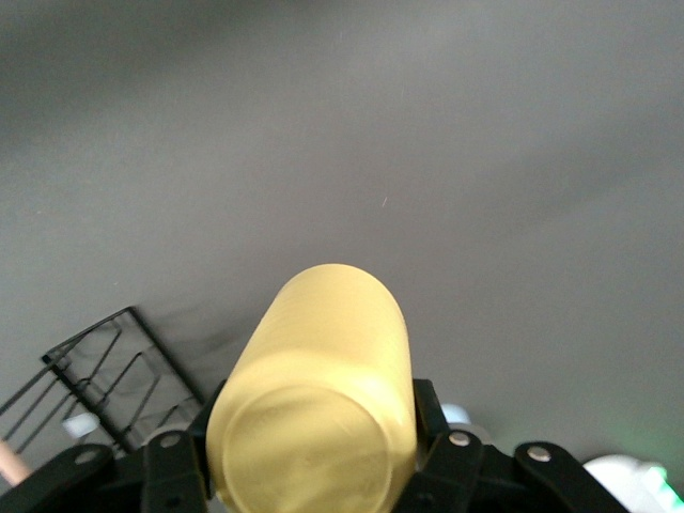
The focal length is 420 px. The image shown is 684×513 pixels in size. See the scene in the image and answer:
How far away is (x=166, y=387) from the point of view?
0.533 metres

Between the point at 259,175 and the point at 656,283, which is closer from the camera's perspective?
the point at 259,175

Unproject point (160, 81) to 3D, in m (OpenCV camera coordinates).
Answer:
(-0.189, -0.182, 0.423)

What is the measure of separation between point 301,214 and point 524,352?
1.144 ft

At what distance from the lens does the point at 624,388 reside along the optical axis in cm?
58.4

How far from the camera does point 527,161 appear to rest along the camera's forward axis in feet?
1.553

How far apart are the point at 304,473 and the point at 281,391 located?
0.93 inches

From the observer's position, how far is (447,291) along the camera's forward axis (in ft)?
1.697

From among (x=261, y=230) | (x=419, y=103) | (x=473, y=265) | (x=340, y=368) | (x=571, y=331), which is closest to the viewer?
(x=340, y=368)

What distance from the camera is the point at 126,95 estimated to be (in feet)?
1.392

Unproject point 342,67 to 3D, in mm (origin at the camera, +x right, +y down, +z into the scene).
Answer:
(-2, -199, 430)

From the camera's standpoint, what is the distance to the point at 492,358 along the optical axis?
553 millimetres

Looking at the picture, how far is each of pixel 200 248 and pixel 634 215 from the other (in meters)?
0.525

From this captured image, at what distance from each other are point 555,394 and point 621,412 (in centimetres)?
11.2

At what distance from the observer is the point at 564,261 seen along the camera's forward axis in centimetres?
51.5

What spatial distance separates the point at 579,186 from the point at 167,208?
0.479 meters

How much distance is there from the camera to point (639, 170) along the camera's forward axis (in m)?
0.485

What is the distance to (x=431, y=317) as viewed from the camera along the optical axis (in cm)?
52.8

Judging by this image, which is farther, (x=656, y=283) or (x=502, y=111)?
(x=656, y=283)

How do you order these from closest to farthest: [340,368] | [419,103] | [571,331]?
[340,368] → [419,103] → [571,331]

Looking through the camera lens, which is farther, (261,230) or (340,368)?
(261,230)

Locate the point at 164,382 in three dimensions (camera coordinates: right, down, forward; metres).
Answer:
(-0.233, 0.160, 0.531)

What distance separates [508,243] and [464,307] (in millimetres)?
96
